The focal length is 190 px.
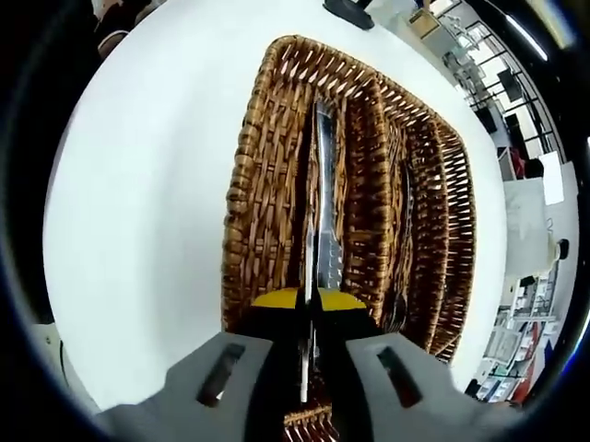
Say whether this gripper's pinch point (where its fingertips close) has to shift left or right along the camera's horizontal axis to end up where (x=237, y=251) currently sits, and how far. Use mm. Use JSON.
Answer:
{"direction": "left", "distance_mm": 40}

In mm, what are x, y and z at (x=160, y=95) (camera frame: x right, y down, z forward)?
(-117, -90, 107)

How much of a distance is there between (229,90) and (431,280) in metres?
0.244

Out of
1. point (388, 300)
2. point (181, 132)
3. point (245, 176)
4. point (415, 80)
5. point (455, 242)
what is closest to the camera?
point (245, 176)

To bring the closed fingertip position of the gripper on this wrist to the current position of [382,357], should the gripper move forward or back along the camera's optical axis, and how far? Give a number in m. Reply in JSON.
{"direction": "back", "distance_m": 0.078}

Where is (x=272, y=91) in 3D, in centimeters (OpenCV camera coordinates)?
(-2.7, -9.4, 14.0)

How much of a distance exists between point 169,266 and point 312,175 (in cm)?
12.0

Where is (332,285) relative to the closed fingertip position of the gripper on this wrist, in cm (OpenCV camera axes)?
(0.8, 0.2, 0.3)

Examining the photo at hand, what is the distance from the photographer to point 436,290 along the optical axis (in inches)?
5.36

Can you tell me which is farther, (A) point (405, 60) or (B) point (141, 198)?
(A) point (405, 60)

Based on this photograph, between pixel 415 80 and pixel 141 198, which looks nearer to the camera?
pixel 141 198

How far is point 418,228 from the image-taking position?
171mm

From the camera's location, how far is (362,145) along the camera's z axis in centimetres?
14.0

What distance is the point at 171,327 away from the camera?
0.299 ft

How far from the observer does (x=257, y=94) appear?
0.279 ft

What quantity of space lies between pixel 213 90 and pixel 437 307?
26.9cm

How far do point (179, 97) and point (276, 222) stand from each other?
0.418 feet

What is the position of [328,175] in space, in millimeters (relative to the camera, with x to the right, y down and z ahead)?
(18, -23, 146)

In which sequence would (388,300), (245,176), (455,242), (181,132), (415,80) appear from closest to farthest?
(245,176)
(181,132)
(388,300)
(455,242)
(415,80)

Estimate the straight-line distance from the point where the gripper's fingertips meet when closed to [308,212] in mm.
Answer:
52

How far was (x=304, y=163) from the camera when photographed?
0.468 feet

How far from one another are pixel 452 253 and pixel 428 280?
80 mm

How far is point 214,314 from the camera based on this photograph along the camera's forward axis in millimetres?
106

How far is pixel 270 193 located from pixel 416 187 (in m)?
0.148

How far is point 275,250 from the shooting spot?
12.6cm

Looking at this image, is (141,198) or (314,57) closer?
(141,198)

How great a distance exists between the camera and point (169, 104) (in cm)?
11.0
